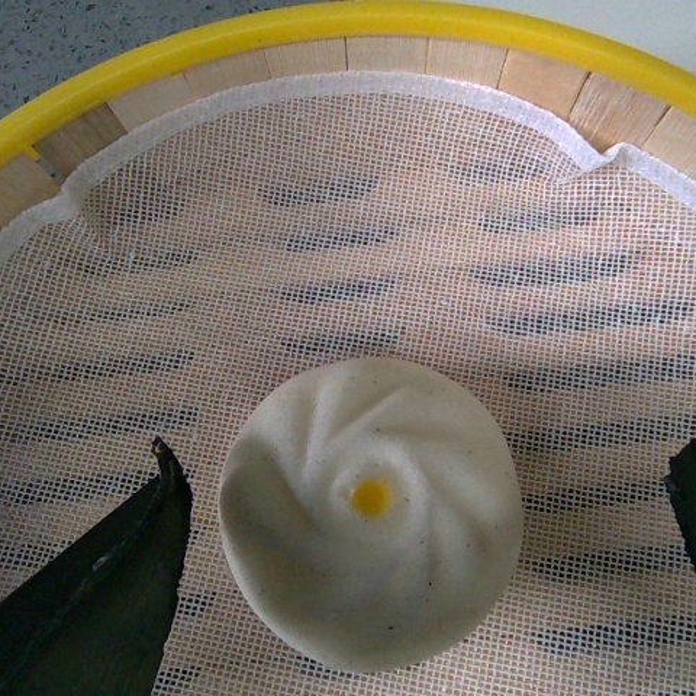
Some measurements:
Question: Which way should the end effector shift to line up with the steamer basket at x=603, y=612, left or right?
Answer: right

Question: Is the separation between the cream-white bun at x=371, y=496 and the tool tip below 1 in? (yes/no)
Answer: yes

